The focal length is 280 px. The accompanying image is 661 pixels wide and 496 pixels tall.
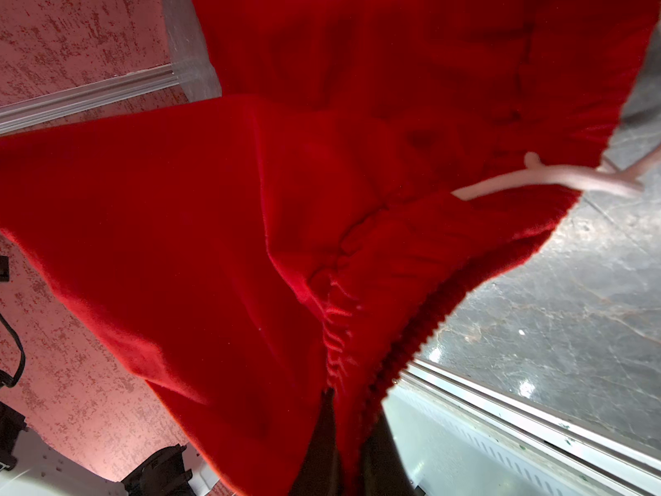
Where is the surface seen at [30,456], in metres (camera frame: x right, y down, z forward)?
(-0.327, 0.213, 0.329)

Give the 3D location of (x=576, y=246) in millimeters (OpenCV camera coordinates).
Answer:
(148, -1, 157)

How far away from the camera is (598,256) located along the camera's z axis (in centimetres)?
15.0

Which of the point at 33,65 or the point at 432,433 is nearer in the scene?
the point at 432,433

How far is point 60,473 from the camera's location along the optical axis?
349 millimetres

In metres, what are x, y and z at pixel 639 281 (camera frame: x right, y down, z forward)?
(0.167, 0.017, 0.140)

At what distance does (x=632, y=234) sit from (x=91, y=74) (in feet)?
3.180

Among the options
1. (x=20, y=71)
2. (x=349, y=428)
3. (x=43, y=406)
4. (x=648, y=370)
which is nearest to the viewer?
(x=349, y=428)

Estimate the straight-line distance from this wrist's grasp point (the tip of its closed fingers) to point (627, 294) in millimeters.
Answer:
173

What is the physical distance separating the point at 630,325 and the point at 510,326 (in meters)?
0.081

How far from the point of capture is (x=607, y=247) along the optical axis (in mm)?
144

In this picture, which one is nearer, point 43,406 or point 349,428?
point 349,428

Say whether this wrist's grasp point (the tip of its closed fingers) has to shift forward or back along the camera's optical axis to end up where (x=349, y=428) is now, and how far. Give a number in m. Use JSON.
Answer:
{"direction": "back", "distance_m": 0.028}

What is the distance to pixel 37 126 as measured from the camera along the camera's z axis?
2.221 ft

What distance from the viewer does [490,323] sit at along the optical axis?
246 millimetres

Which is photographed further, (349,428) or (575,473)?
(575,473)

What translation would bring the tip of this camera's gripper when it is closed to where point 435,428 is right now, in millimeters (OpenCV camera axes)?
(174, 235, 370)

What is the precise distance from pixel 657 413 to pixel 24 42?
96.2 centimetres

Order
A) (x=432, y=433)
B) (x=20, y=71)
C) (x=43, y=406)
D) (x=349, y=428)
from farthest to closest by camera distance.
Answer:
(x=43, y=406), (x=20, y=71), (x=432, y=433), (x=349, y=428)

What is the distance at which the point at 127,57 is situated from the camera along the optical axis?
679 millimetres

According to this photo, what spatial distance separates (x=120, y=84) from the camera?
0.726m

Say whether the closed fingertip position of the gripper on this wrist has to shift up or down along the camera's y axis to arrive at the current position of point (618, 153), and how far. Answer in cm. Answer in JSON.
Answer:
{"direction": "up", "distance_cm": 9.0}

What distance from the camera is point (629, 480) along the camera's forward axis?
0.206m

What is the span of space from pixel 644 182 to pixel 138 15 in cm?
84.0

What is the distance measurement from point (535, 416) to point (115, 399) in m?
0.862

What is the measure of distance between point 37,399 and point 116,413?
0.499ft

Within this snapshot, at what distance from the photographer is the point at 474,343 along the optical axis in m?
0.278
